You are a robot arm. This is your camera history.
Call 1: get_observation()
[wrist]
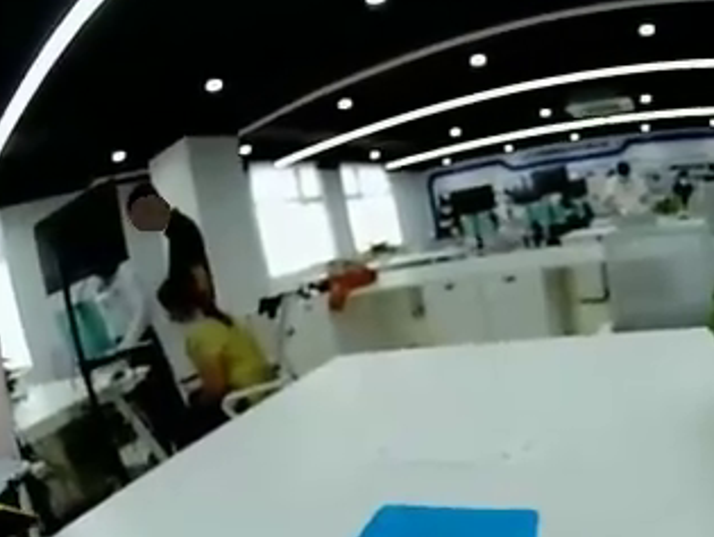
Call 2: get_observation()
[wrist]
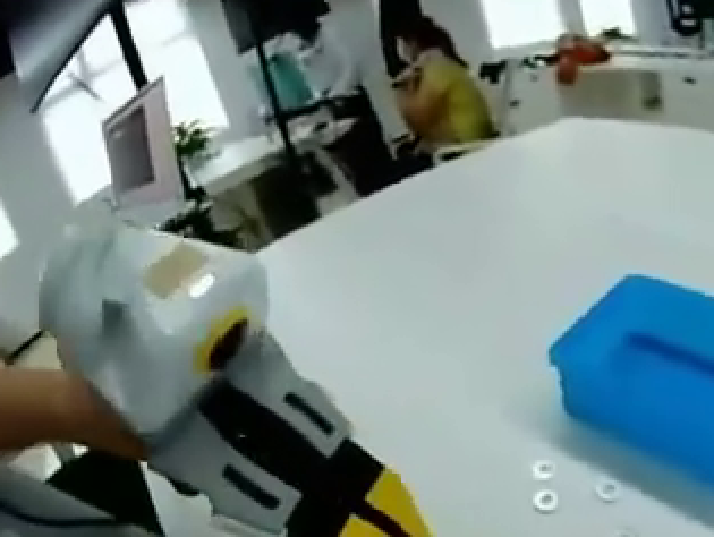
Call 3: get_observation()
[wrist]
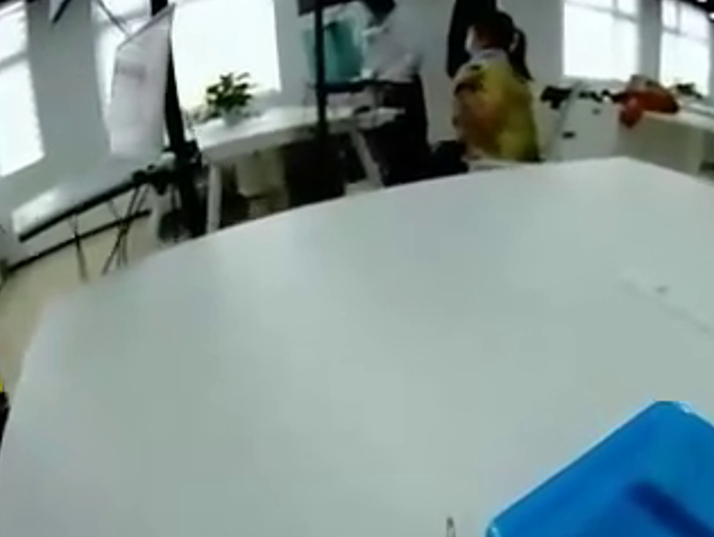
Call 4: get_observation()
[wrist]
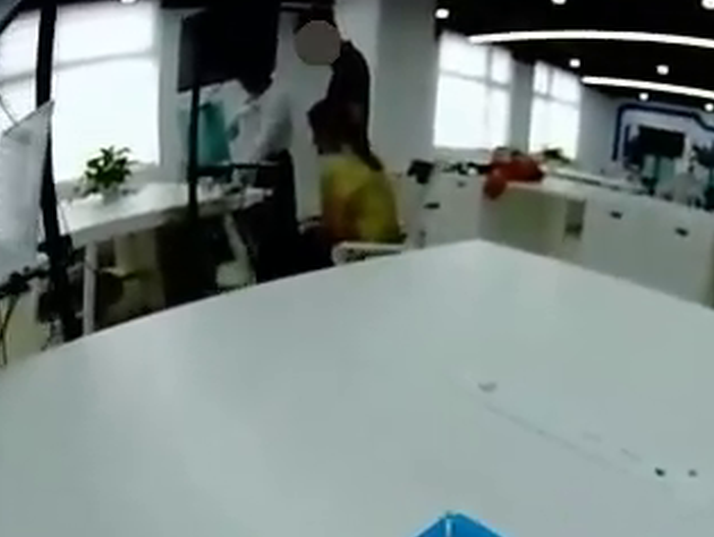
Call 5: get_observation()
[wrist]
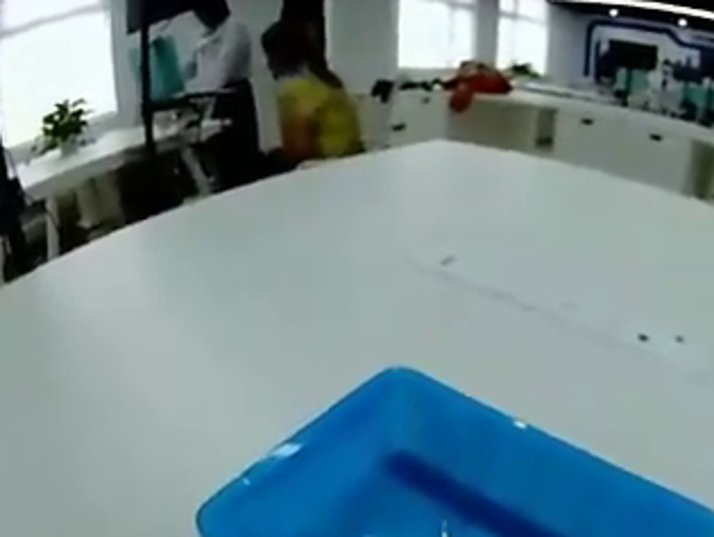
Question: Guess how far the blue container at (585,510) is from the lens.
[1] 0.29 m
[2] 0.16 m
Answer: 2

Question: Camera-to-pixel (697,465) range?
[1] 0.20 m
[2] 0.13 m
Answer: 1

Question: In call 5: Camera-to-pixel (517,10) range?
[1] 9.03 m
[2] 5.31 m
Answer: 2

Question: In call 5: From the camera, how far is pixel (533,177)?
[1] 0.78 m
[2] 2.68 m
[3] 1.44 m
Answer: 1

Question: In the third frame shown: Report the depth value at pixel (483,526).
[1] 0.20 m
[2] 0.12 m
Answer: 1

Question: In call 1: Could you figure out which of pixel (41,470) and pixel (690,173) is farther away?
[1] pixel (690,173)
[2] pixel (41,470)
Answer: 1

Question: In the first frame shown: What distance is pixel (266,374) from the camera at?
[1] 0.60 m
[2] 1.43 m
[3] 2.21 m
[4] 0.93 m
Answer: 3

